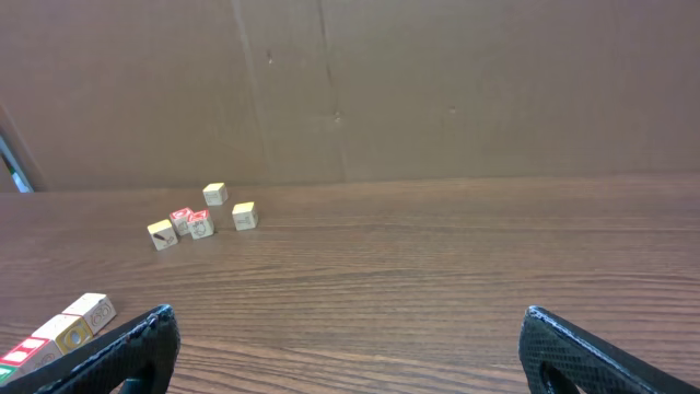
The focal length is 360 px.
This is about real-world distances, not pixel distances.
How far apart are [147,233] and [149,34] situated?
1.166 ft

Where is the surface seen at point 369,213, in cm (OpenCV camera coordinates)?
(3.4, 2.8, 53.5)

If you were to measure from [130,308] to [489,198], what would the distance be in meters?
0.494

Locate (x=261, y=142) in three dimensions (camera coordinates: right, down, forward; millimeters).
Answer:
(-160, -99, 667)

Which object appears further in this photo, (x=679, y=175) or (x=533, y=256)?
(x=679, y=175)

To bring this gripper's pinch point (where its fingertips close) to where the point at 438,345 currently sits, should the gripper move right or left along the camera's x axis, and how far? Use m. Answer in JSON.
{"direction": "right", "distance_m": 0.079}

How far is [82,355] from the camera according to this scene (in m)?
0.065

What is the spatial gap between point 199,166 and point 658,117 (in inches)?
30.95

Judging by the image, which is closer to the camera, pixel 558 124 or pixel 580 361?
pixel 580 361

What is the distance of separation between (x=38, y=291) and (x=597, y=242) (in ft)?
2.285

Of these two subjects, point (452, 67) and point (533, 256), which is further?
point (452, 67)

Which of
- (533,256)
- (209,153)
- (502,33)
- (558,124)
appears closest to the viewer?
(533,256)

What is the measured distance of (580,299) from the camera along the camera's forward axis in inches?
13.01

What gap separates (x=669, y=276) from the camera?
341 millimetres

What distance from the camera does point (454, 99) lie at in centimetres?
55.4

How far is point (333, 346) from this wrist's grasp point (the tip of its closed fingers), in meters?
0.247

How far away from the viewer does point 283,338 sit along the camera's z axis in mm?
335

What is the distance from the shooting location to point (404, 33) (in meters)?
0.528

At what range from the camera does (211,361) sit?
0.322 meters

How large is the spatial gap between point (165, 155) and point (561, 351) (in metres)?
0.800

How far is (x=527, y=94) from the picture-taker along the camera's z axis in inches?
20.77

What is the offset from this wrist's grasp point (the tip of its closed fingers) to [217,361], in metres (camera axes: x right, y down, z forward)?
(-0.118, 0.117, 0.226)

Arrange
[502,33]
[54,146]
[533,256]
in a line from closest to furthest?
[533,256] < [502,33] < [54,146]

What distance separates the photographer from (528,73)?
20.25 inches

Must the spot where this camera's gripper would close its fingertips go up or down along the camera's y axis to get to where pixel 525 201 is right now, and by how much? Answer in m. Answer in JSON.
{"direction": "up", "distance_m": 0.026}

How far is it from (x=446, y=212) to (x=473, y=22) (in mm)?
273

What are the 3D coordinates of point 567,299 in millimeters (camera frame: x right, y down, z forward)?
(208, 98, 332)
